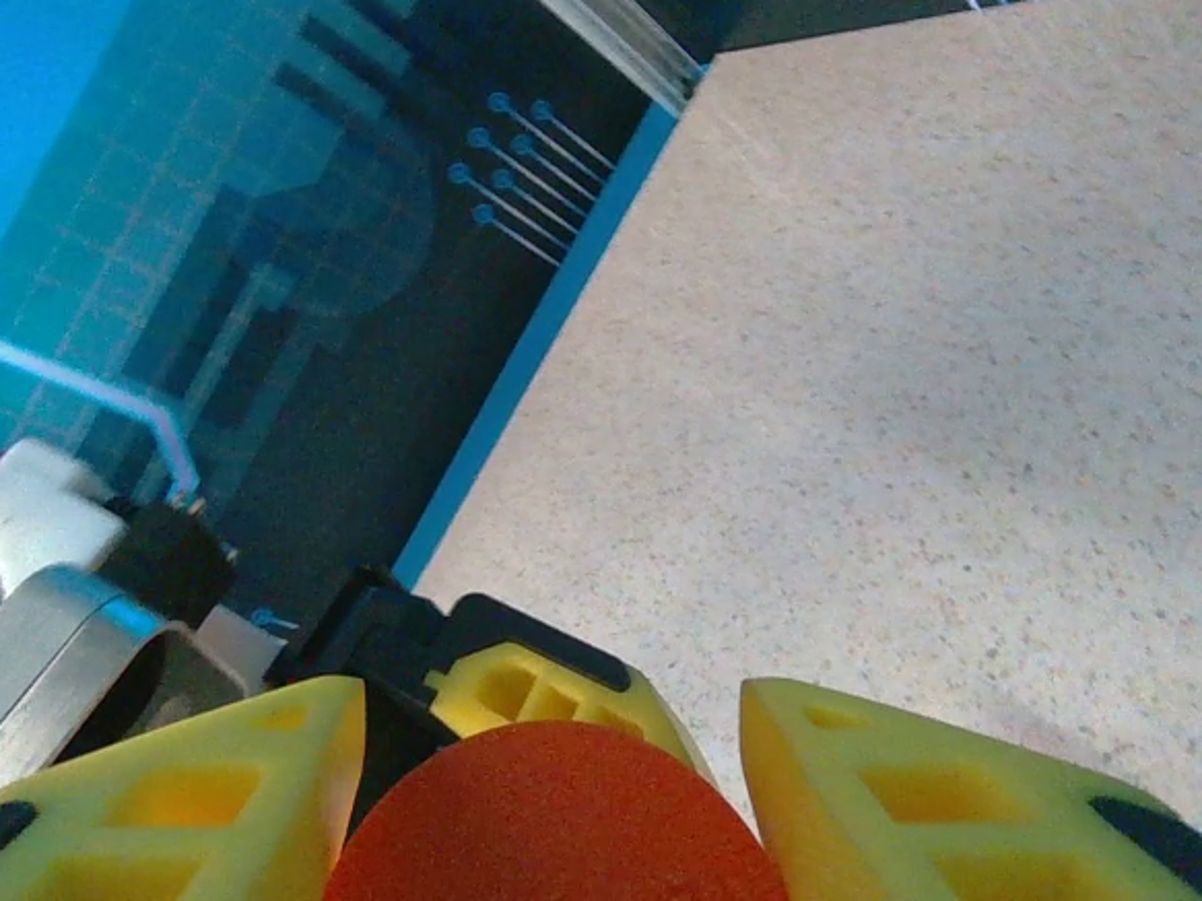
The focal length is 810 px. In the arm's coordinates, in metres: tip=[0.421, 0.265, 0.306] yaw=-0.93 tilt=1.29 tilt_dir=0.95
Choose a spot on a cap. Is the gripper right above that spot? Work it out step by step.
Cap: at (553, 819)
Where the gripper would land: (557, 714)
Gap right in the image ≈ 0.006 m
Gap up in the image ≈ -0.013 m
Image right, in the arm's axes = (cos(yaw), sin(yaw)) = (cos(-0.93), sin(-0.93)) = (0.598, -0.802)
Image up, in the arm's axes = (-sin(yaw), cos(yaw)) = (0.802, 0.598)
Move = gap right × image right + gap up × image up = 0.006 × (0.598, -0.802) + (-0.013) × (0.802, 0.598) = (-0.007, -0.013) m
New position = tip + move = (0.421, 0.265) + (-0.007, -0.013) = (0.414, 0.252) m
Distance to move = √((-0.007)² + (-0.013)²) = 0.015 m
Lined up (within 0.02 m)? 0.015 < 0.02, so yes
